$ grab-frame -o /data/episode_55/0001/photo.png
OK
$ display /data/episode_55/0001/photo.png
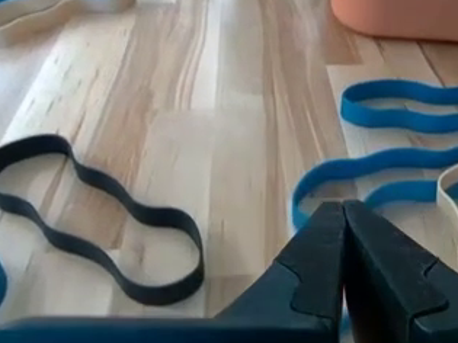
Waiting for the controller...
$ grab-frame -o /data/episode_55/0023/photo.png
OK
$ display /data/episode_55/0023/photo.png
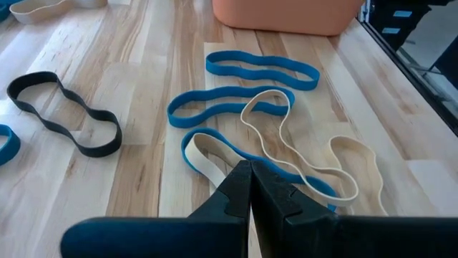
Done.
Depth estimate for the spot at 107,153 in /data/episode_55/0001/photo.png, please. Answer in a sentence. The estimated depth of the spot at 107,153 in /data/episode_55/0001/photo.png from the camera is 31.2 cm.
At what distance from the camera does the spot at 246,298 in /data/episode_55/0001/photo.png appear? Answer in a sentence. Relative to the camera, the spot at 246,298 in /data/episode_55/0001/photo.png sits at a depth of 6.4 cm.
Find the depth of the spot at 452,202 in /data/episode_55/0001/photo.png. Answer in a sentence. From where the picture was taken, the spot at 452,202 in /data/episode_55/0001/photo.png is about 26.5 cm away.
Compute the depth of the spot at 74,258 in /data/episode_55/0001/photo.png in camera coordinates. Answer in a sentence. The distance from the camera to the spot at 74,258 in /data/episode_55/0001/photo.png is 25.6 cm.
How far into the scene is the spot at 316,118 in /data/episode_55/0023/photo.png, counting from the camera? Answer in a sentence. The spot at 316,118 in /data/episode_55/0023/photo.png has a depth from the camera of 28.4 cm.
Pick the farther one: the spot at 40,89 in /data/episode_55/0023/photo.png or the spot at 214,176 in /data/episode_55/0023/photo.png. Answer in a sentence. From the camera's viewpoint, the farther of the spot at 40,89 in /data/episode_55/0023/photo.png and the spot at 214,176 in /data/episode_55/0023/photo.png is the spot at 40,89 in /data/episode_55/0023/photo.png.
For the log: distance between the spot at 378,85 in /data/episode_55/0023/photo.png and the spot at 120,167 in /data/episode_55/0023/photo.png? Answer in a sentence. The actual distance between the spot at 378,85 in /data/episode_55/0023/photo.png and the spot at 120,167 in /data/episode_55/0023/photo.png is close to 35.9 cm.
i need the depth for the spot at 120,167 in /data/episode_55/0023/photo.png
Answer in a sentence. Seen from the camera, the spot at 120,167 in /data/episode_55/0023/photo.png lies at a depth of 21.9 cm.
